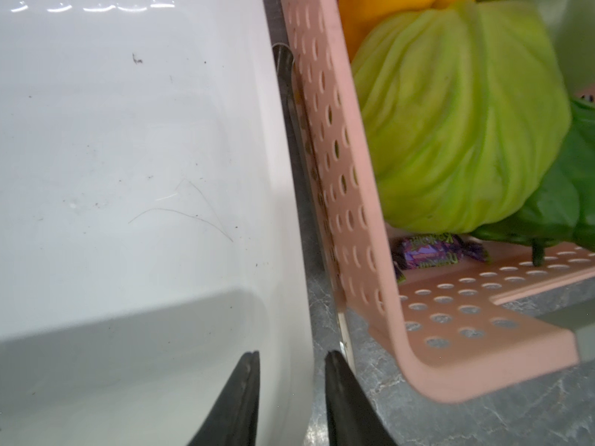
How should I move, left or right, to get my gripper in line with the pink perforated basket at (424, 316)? Easy: right.
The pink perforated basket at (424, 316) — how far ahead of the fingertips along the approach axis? About 21 millimetres along the axis.
